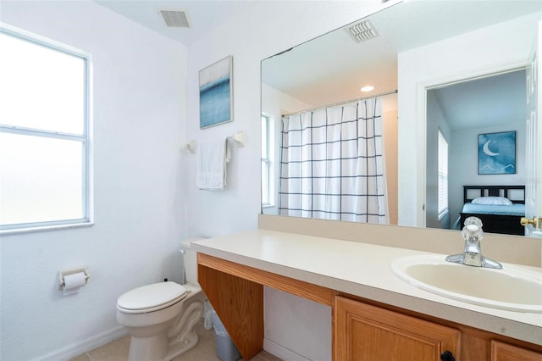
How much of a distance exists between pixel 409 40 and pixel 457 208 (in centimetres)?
84

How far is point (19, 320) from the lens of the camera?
1476 millimetres

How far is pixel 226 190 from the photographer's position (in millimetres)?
2008

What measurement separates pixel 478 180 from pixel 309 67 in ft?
3.64

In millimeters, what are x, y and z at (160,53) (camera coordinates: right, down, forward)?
(-1009, -1156, 2188)

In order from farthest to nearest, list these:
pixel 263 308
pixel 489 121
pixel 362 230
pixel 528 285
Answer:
pixel 263 308 → pixel 362 230 → pixel 489 121 → pixel 528 285

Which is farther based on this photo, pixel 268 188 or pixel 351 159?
pixel 268 188

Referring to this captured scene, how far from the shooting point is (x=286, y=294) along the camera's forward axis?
5.20 feet

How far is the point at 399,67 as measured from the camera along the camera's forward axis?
1214mm

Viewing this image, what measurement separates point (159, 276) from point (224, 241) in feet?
3.95

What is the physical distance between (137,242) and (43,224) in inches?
24.3

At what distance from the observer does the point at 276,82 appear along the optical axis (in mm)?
1698

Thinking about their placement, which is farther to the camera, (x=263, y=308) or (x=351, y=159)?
(x=263, y=308)

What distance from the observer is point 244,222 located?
1.87 m

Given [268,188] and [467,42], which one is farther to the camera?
[268,188]

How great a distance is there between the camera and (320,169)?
155 centimetres

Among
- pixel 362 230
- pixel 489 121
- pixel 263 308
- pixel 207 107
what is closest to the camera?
pixel 489 121

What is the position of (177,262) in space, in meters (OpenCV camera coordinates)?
(-0.90, 0.78, 2.30)

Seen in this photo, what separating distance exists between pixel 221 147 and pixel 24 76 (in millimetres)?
1352

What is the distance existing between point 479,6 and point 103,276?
8.91 ft

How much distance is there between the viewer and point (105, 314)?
71.7 inches

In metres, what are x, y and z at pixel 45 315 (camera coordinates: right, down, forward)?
(-1.47, 0.88, 1.56)

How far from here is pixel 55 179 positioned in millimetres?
1697
